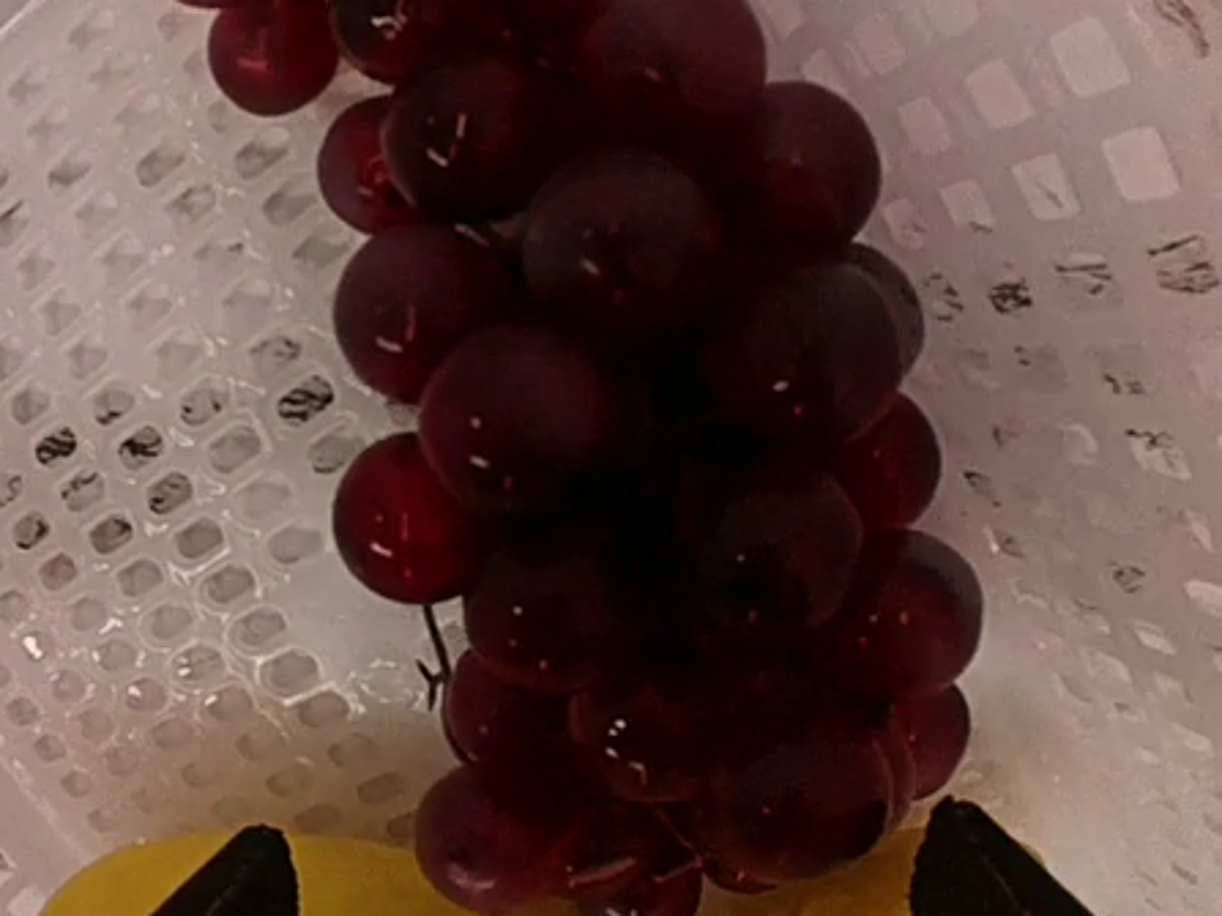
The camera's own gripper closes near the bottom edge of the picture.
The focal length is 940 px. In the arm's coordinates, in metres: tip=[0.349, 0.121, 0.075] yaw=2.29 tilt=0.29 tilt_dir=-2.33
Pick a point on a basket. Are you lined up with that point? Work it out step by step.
Basket: pixel (1146, 12)
Where the gripper would land: (598, 810)
Offset right in the picture ≈ 0.044 m
Offset up in the picture ≈ 0.085 m
Picture right, in the arm's axes = (cos(yaw), sin(yaw)) = (cos(2.29), sin(2.29)) = (-0.659, 0.752)
Picture up, in the arm's axes = (-sin(yaw), cos(yaw)) = (-0.752, -0.659)
Move = offset right * picture right + offset up * picture up = 0.044 * (-0.659, 0.752) + 0.085 * (-0.752, -0.659) = (-0.093, -0.023) m
New position = tip + move = (0.349, 0.121) + (-0.093, -0.023) = (0.256, 0.098) m
Length of the move = sqrt((-0.093)^2 + (-0.023)^2) = 0.096 m
Lined up (within 0.02 m)? 0.096 >= 0.02, so no
